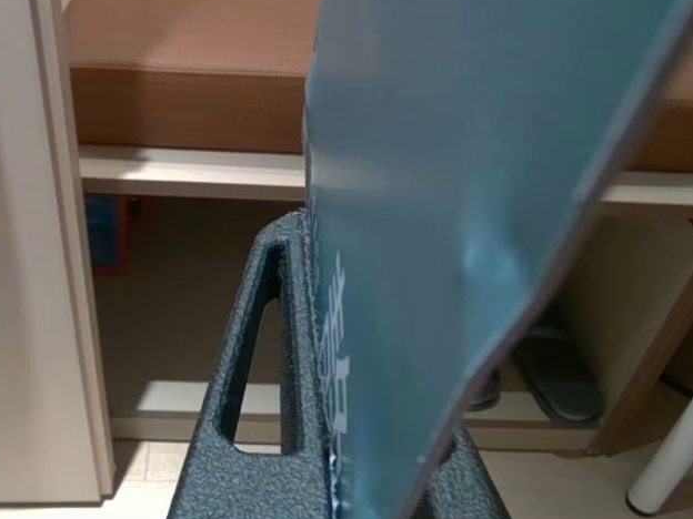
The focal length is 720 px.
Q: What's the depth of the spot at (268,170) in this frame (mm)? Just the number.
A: 733
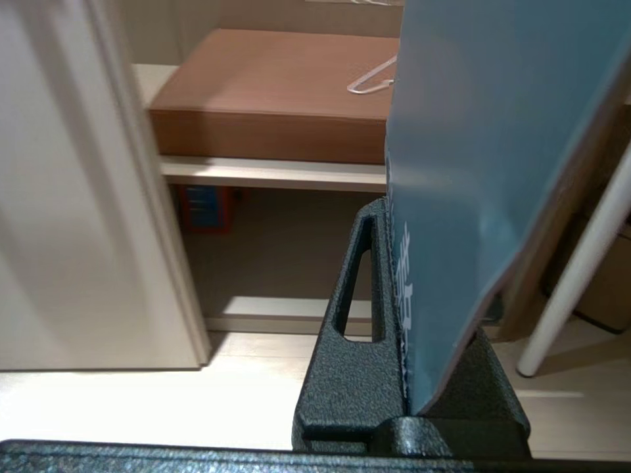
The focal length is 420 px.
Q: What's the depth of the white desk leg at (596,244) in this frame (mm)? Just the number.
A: 647
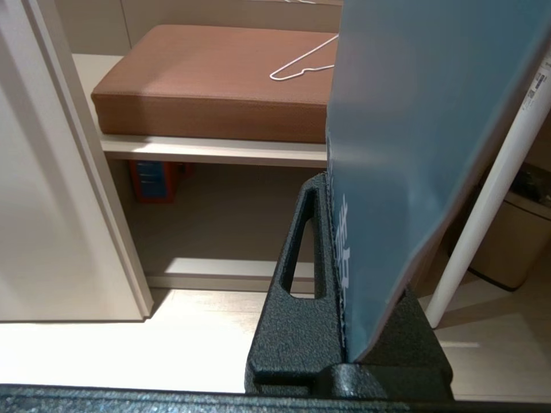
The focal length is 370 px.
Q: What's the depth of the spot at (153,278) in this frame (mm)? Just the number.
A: 977
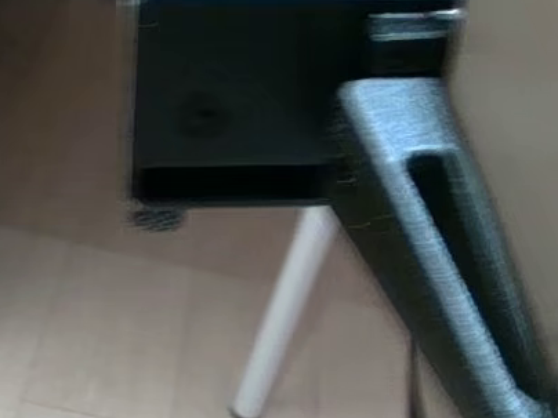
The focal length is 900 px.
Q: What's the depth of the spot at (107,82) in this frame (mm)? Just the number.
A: 1752
